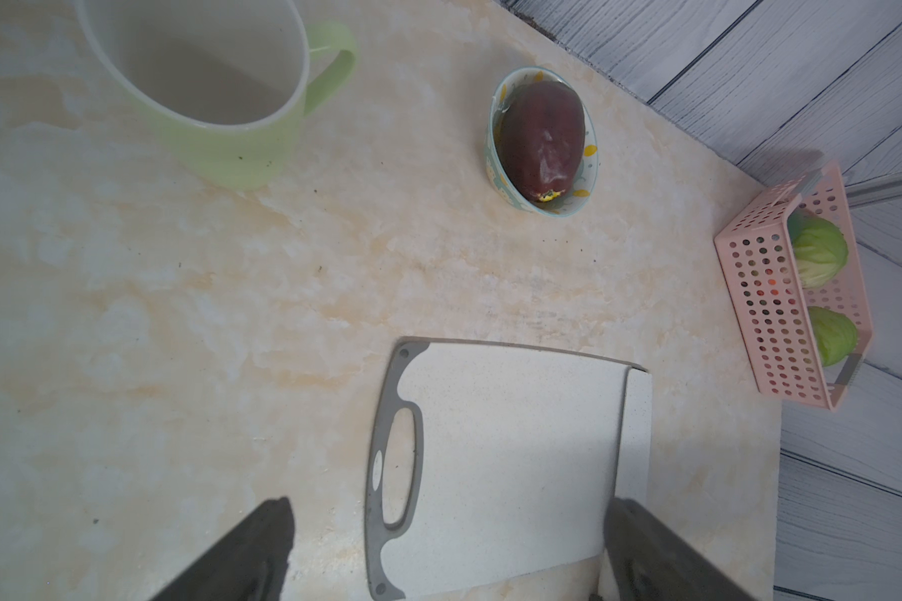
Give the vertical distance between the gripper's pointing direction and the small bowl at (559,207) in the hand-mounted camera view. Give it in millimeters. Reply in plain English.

Moving 29 mm up aligns it.

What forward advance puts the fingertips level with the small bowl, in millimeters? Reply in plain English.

253 mm ahead.

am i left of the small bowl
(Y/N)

Y

